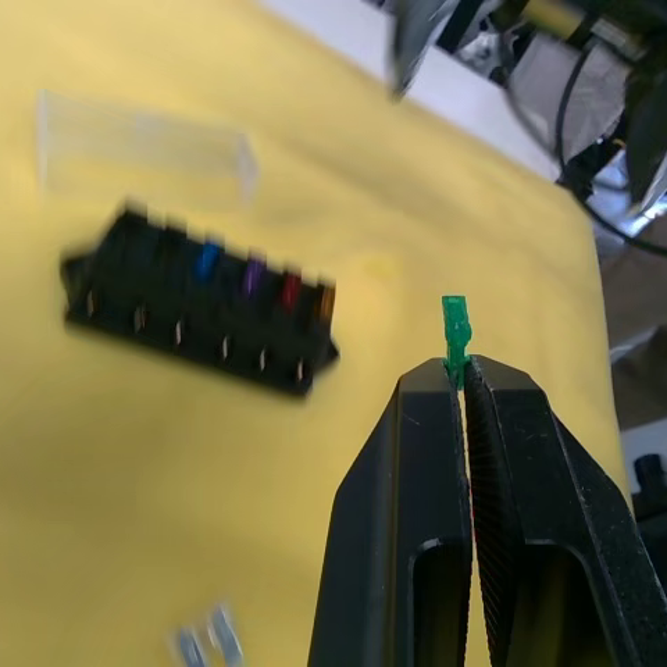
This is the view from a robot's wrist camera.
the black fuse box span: 4.1 inches.
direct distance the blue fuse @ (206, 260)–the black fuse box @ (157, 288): 0.8 inches.
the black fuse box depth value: 7.8 inches.
